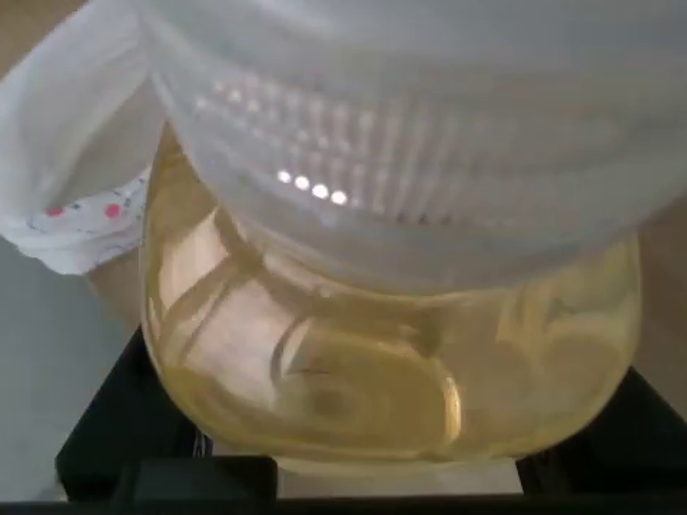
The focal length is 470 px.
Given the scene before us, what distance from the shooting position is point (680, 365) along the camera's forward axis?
0.33 metres

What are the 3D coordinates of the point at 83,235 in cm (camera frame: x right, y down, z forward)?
(-21.6, -1.9, 37.1)

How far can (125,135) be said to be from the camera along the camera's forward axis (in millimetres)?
488

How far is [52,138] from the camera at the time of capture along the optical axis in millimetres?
432

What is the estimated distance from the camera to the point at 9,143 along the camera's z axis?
39.2 centimetres

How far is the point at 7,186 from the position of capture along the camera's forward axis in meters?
0.40

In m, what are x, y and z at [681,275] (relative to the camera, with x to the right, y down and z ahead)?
(0.243, 0.013, 0.356)

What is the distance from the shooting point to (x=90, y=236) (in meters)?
0.38

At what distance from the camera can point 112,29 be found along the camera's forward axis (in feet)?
1.44

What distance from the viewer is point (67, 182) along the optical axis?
458mm
